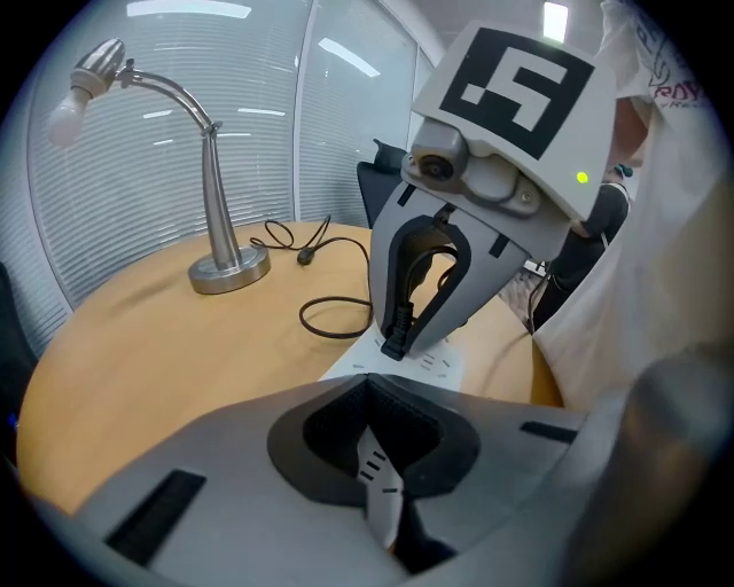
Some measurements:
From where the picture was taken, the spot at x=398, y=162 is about 90.5 cm away.
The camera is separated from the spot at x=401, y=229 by 12.2 cm.
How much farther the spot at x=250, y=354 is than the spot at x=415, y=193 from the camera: 3.0 cm.
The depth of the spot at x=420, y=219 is 11.4 cm.
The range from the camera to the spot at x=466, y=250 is 10.2 cm.
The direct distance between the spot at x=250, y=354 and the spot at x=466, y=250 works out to 20.3 cm.
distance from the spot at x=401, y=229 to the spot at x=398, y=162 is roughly 109.4 cm
